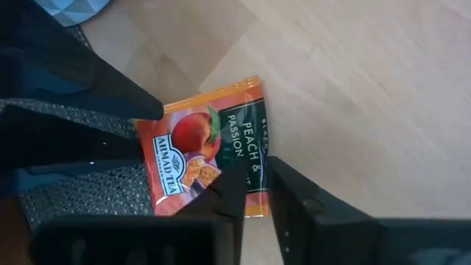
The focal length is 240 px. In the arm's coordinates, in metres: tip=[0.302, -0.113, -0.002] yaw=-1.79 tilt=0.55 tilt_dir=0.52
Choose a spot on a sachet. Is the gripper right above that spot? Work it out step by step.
Sachet: pixel (199, 154)
Spot straight below the gripper: (258, 174)
Gap right in the picture ≈ -0.028 m
Gap up in the picture ≈ 0.009 m
Picture right, in the arm's axes = (cos(yaw), sin(yaw)) = (cos(-1.79), sin(-1.79)) = (-0.217, -0.976)
Picture up, in the arm's axes = (-sin(yaw), cos(yaw)) = (0.976, -0.217)
Move = gap right × picture right + gap up × picture up = -0.028 × (-0.217, -0.976) + 0.009 × (0.976, -0.217) = (0.015, 0.025) m
Goal = tip + move = (0.302, -0.113) + (0.015, 0.025) = (0.317, -0.088) m
Length of the move = √(0.015² + 0.025²) = 0.029 m
Lined up (within 0.02 m)? 0.029 ≥ 0.02, so no
